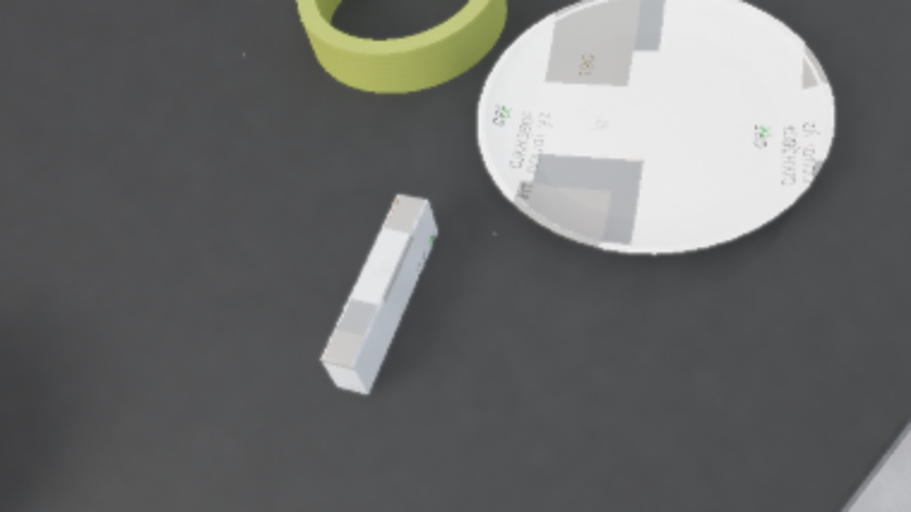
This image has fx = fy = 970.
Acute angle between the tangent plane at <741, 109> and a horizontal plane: 0 deg
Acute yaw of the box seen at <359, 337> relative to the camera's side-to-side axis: 70 deg
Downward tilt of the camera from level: 55 deg
